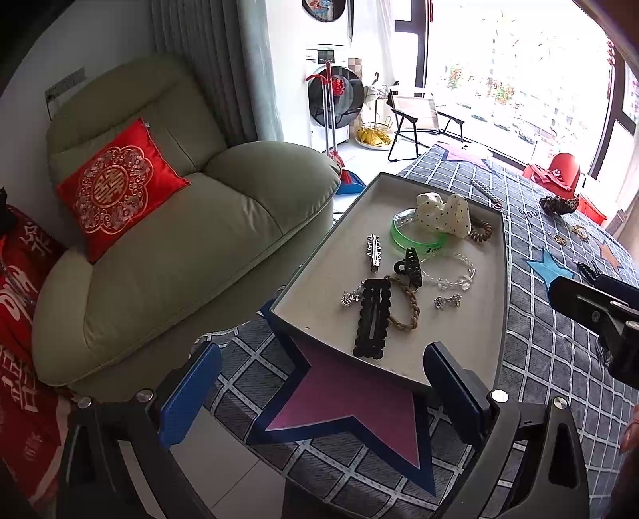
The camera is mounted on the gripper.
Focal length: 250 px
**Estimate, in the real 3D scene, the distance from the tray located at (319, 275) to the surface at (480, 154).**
1945 mm.

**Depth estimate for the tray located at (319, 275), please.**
270 mm.

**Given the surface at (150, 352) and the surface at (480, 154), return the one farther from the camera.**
The surface at (480, 154).

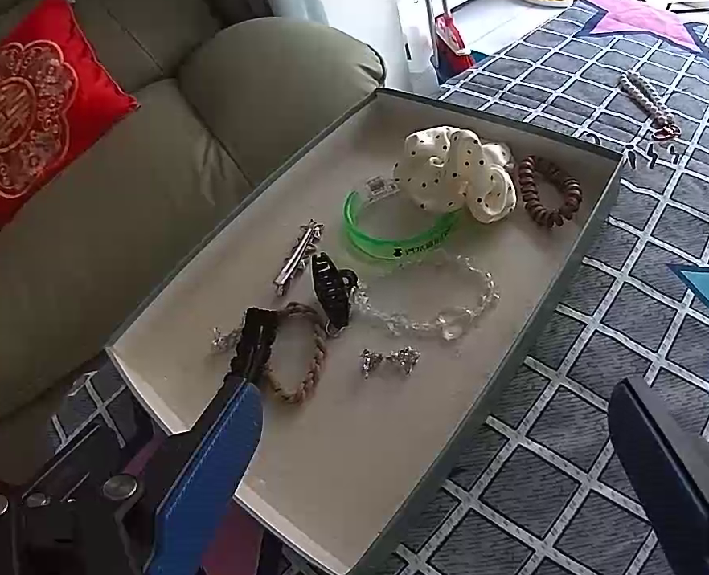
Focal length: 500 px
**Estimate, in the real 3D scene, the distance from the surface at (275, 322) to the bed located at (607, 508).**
204 mm.

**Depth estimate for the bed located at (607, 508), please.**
193 mm.

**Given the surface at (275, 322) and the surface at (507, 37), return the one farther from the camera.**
The surface at (507, 37).

